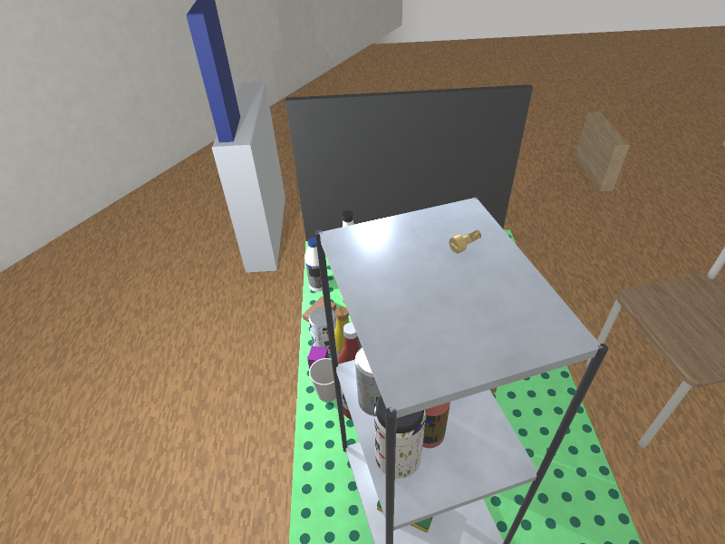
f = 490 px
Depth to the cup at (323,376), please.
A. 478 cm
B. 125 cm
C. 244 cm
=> B
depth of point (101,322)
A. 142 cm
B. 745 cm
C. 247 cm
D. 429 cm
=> C
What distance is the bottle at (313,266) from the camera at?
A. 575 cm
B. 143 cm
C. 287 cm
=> B
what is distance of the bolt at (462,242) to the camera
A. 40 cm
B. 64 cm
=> B
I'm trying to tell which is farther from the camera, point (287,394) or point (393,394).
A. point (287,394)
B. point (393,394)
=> A
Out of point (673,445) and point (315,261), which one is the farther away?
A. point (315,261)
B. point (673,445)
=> B
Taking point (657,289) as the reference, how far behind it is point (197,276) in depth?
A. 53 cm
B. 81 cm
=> B
